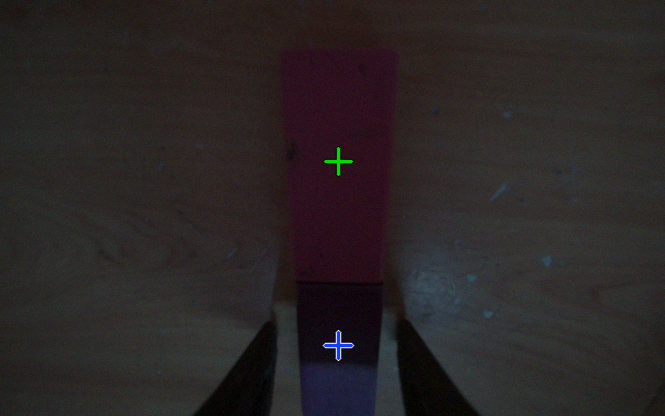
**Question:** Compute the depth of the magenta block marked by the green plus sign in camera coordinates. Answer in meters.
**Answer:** 0.063m

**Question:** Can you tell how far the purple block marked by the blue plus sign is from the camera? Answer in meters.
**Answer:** 0.079m

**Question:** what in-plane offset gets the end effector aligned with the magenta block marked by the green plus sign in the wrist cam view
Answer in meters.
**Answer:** right: 0.000m, then up: 0.068m

